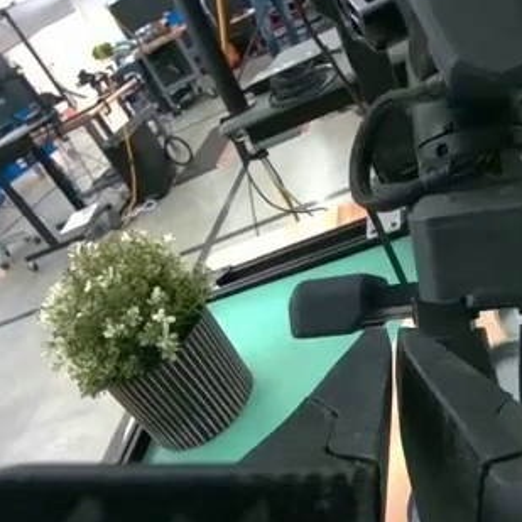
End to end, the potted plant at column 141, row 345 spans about 23.0cm.
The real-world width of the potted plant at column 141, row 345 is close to 15.6cm.
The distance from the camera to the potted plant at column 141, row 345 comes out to 51.3cm.
